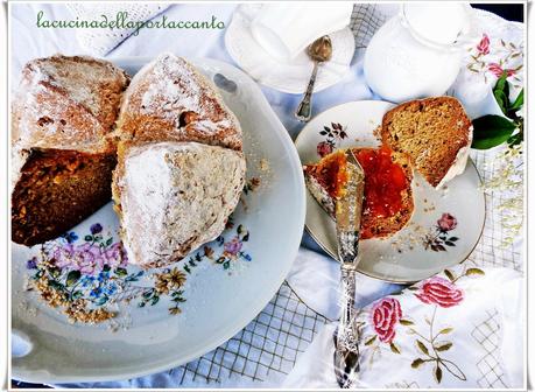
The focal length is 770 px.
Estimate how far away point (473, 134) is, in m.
0.710
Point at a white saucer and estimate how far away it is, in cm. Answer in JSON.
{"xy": [428, 203], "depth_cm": 69.6}
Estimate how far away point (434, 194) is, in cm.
70.0
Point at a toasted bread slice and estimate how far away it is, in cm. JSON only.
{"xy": [375, 189], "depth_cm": 66.3}
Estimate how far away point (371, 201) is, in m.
0.658
